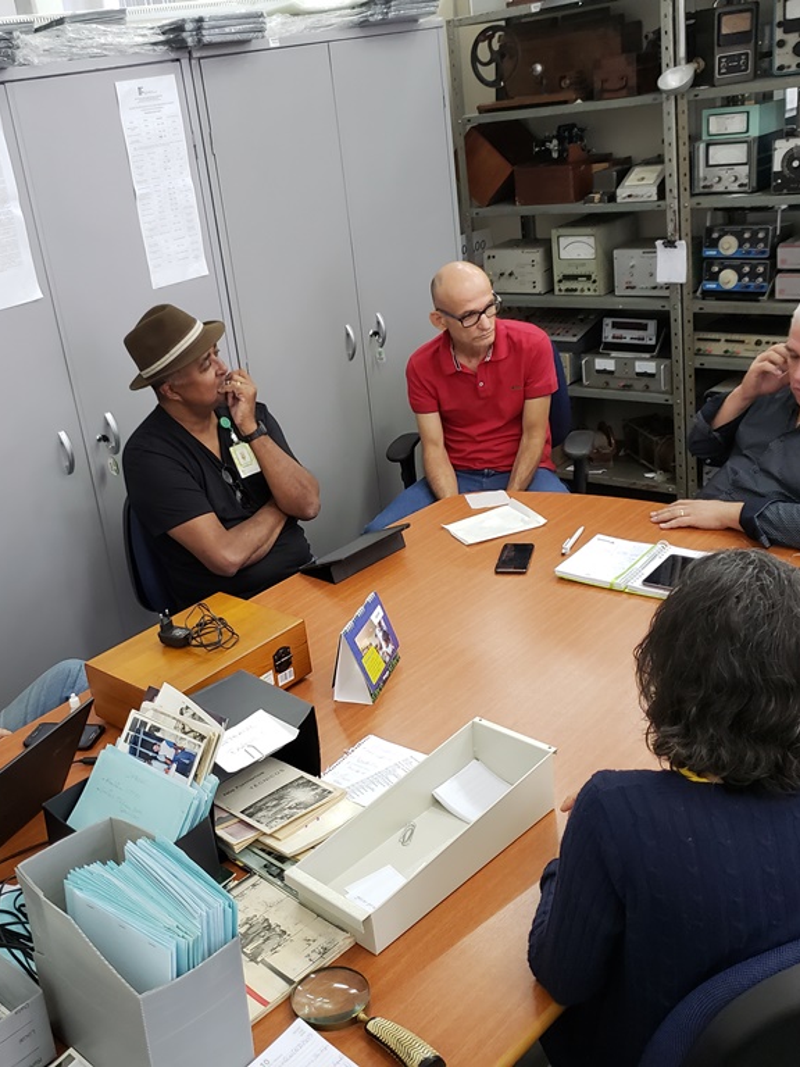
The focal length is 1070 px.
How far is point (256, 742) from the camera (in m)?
1.644
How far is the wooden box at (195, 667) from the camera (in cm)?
212.3
